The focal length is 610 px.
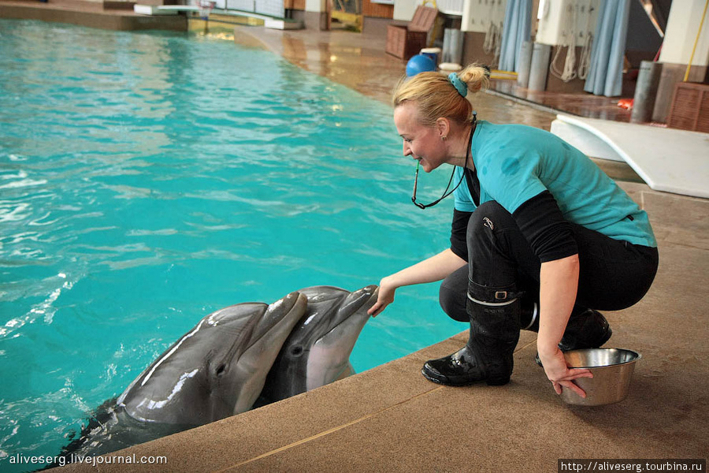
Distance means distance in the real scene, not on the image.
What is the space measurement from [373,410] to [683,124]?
24.0 feet

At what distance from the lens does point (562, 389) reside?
200 centimetres

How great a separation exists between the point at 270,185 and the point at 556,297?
4.93 meters

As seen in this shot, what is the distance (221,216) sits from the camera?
5676 millimetres

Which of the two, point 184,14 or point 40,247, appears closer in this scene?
point 40,247

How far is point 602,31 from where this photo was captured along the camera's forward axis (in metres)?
10.6

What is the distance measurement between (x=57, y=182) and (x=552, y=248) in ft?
18.4

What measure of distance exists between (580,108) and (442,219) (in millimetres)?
4948

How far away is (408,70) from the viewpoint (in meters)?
11.8

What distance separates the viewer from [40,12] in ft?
65.9

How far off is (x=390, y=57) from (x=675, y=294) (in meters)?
14.1

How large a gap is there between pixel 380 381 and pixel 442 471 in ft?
1.75

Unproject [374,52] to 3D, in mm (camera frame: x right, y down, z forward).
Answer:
(565, -5171, 17188)

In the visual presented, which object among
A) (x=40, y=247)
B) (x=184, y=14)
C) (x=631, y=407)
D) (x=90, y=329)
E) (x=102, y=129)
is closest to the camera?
(x=631, y=407)

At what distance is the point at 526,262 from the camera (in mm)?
2033

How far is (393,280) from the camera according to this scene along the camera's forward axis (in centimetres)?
235

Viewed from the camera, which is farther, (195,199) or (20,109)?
(20,109)

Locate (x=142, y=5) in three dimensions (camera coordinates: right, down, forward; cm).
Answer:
(-774, -843, 2230)

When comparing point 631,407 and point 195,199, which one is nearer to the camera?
point 631,407

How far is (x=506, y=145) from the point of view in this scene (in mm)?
1882

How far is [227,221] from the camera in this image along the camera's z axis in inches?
220

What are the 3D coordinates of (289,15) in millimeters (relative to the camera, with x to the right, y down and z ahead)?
(-2585, -8788, 24312)

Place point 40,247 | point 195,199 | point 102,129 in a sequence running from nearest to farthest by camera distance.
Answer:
point 40,247 → point 195,199 → point 102,129
